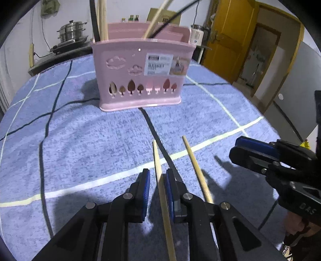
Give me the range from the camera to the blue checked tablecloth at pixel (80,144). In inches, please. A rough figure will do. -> 5 inches from the camera.
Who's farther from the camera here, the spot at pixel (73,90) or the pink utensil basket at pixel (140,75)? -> The spot at pixel (73,90) is farther.
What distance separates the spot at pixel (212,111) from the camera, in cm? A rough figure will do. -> The camera is 22 centimeters from the spot at pixel (212,111).
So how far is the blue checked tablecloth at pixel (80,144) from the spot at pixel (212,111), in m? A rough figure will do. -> I get 0.23 meters.
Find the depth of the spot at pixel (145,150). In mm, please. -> I'd estimate 147 millimeters.
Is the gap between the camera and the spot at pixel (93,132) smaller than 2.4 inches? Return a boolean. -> false
